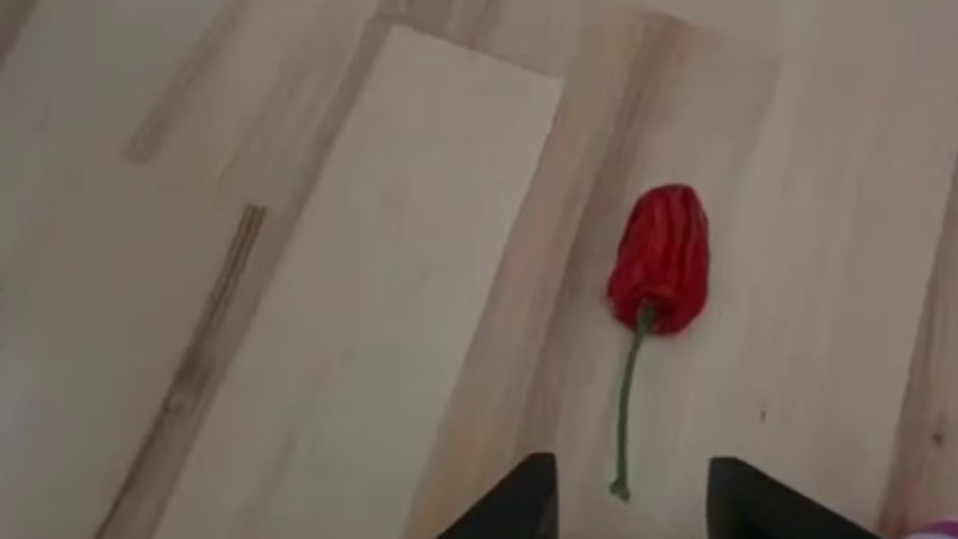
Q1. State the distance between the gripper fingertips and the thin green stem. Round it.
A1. 5 cm

